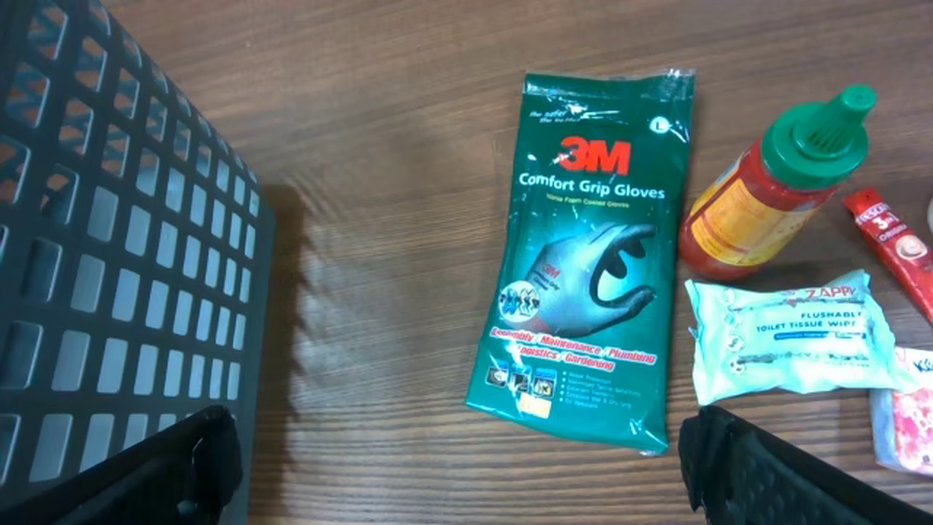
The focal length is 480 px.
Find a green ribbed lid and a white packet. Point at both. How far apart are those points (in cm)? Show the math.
Green ribbed lid: pixel (814, 145), depth ≈ 21.2 cm
White packet: pixel (802, 340), depth ≈ 29.7 cm
Difference across the image ≈ 11.6 cm
Depth difference = 29.7 - 21.2 = 8.5 cm
Straight-line distance = sqrt(difference across the image^2 + depth difference^2) = sqrt(11.6^2 + 8.5^2) = 14.4 cm
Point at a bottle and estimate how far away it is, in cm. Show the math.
Position in the image: (755, 206)
Edge pixels: (751, 147), (813, 210)
Span in the image = sqrt((813 - 751)^2 + (210 - 147)^2) = 88 px
Actual span ≈ 4.6 cm
Distance from the camera = focal length * actual span / span in the image = 480 * 4.6 / 88 = 25.1 cm
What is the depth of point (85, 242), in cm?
22.6
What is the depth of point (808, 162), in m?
0.21
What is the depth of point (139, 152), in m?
0.26
